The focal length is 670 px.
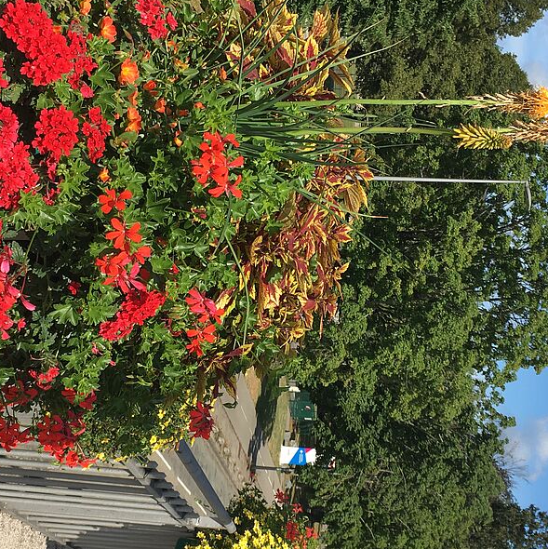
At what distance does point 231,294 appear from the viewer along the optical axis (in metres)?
3.09

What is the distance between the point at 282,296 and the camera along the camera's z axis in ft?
10.8

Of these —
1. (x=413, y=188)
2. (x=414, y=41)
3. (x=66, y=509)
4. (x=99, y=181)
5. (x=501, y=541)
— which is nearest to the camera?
(x=99, y=181)

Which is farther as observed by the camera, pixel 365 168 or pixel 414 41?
pixel 414 41

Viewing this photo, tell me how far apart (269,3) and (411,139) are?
7.95m

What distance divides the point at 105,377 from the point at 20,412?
51 centimetres

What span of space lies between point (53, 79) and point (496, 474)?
52.7 ft

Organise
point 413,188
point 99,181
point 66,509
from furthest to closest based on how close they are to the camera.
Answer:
point 413,188, point 66,509, point 99,181

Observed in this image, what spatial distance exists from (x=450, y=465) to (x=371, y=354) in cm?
533

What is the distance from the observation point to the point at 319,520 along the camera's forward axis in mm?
14862

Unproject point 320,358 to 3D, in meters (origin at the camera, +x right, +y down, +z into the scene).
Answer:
(0.73, 1.34, 10.66)

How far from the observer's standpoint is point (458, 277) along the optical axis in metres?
10.4

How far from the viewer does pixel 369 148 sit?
320 centimetres

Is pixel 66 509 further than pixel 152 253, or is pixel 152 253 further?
pixel 66 509

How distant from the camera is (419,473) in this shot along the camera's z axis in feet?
46.6

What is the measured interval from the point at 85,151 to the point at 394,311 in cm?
892

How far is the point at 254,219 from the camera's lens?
9.47ft

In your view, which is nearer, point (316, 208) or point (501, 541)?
point (316, 208)

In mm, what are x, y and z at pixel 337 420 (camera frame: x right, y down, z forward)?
(1361, 3163, 14558)

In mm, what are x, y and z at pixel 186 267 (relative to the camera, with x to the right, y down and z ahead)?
(-364, -28, 2755)

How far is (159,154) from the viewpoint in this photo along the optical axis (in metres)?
2.60

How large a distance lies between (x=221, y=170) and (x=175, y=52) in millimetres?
790

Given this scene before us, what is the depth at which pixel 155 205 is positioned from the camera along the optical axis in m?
2.62
